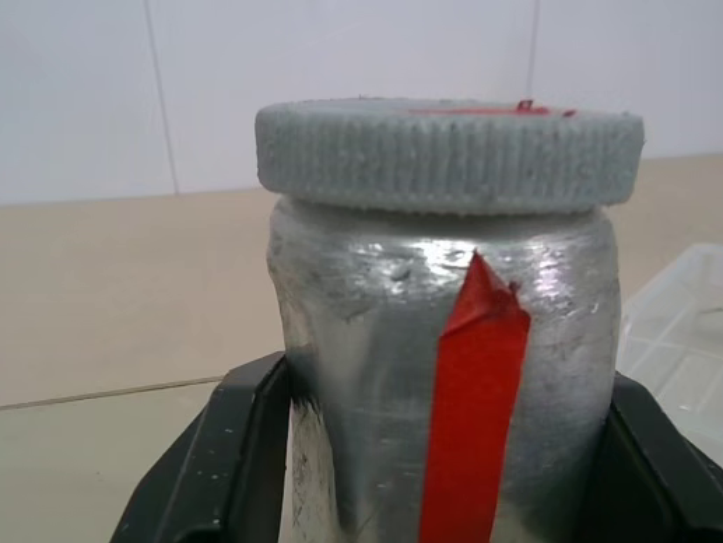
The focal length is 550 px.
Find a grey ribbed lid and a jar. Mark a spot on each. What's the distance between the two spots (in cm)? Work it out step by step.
Grey ribbed lid: at (448, 153), depth ≈ 5.7 cm
Jar: at (441, 448), depth ≈ 6.5 cm
Gap across the image ≈ 3.2 cm
Depth gap = 6.5 - 5.7 = 0.8 cm
Total distance = sqrt(gap across the image^2 + depth gap^2) = sqrt(3.2^2 + 0.8^2) = 3.3 cm
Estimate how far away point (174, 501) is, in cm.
6.2
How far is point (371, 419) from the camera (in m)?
0.07
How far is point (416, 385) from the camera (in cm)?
6.4
